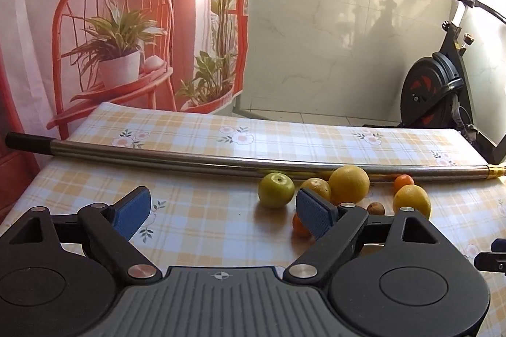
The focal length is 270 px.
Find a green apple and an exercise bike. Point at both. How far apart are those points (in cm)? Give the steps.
Green apple: pixel (277, 188), depth ~ 32.9 cm
Exercise bike: pixel (435, 99), depth ~ 98.2 cm
Gap across the image ~ 95.1 cm
Depth gap = 98.2 - 32.9 = 65.3 cm
Straight-line distance = sqrt(gap across the image**2 + depth gap**2) = sqrt(95.1**2 + 65.3**2) = 115.4 cm
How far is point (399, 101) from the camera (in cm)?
146.3
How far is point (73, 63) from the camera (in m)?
0.578
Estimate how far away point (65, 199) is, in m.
0.332
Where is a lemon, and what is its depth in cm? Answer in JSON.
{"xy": [410, 195], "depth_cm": 29.6}
